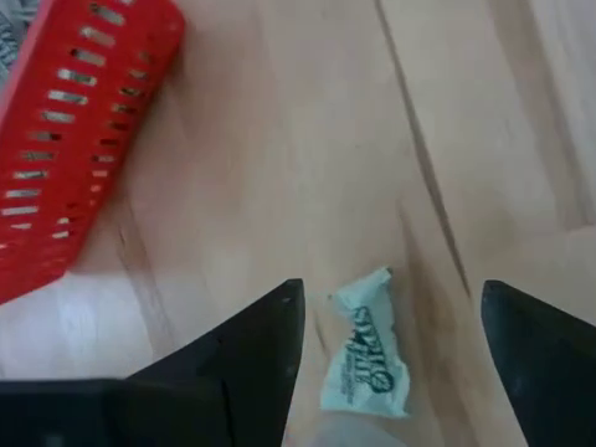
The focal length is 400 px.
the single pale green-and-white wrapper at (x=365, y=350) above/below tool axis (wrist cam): down by 2.9 cm
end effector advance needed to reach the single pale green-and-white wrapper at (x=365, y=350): 1.5 cm
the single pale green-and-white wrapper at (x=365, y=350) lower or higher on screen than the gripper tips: lower
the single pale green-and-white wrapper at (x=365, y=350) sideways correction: left by 0.8 cm
